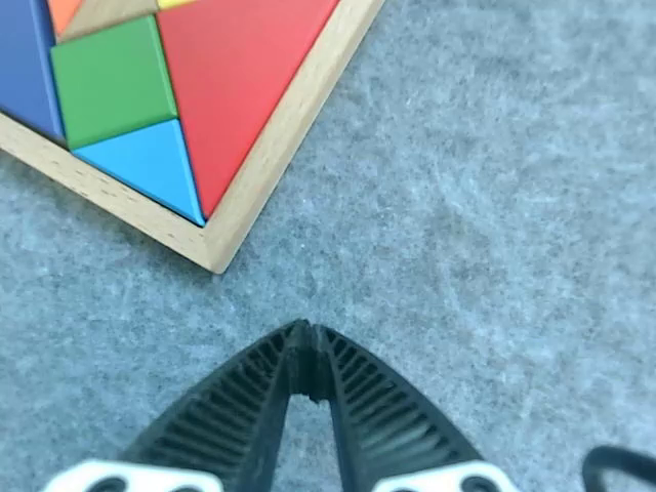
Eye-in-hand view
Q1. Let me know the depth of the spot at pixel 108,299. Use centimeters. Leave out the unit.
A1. 14.1

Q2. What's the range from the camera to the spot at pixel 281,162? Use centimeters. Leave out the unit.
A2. 13.7

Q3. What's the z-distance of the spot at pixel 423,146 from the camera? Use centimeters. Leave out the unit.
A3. 14.2

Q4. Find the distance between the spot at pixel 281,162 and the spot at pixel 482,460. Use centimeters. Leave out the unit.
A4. 9.4

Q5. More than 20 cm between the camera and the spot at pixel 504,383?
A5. No.

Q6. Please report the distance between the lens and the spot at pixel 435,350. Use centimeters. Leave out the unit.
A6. 13.3

